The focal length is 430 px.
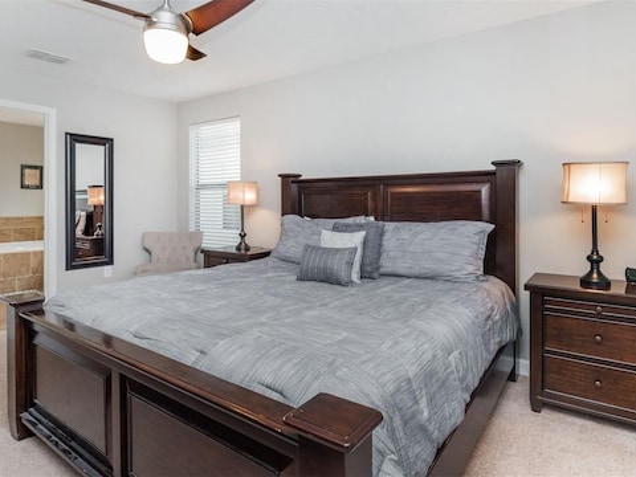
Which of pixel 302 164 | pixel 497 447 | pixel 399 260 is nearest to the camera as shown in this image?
pixel 497 447

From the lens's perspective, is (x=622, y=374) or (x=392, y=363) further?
(x=622, y=374)

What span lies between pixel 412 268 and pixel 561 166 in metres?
1.25

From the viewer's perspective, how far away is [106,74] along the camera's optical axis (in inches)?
165

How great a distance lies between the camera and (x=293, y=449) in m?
1.04

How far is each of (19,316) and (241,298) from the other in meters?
1.14

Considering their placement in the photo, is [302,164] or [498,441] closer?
[498,441]

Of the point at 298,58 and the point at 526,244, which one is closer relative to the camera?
the point at 526,244

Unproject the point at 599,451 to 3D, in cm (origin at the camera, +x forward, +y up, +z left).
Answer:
(213, -106, -141)

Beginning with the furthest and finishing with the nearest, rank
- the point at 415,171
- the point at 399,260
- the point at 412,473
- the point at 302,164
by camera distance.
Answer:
1. the point at 302,164
2. the point at 415,171
3. the point at 399,260
4. the point at 412,473

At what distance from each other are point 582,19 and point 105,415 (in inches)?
139

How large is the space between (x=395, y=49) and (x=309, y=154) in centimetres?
121

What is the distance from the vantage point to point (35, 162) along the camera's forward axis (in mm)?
6721

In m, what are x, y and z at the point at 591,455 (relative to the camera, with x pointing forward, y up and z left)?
(2.10, -1.06, -1.34)

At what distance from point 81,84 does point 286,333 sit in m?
4.22

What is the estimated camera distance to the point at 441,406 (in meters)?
1.45

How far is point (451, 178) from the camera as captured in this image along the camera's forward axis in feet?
10.4

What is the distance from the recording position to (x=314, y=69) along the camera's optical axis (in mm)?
4019

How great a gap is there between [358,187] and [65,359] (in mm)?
2463

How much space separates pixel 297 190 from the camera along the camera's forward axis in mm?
4046

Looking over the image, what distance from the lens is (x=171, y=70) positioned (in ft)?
13.4

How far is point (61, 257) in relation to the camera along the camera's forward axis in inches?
173

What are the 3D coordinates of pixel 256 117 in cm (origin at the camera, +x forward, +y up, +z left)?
(453, 129, 66)
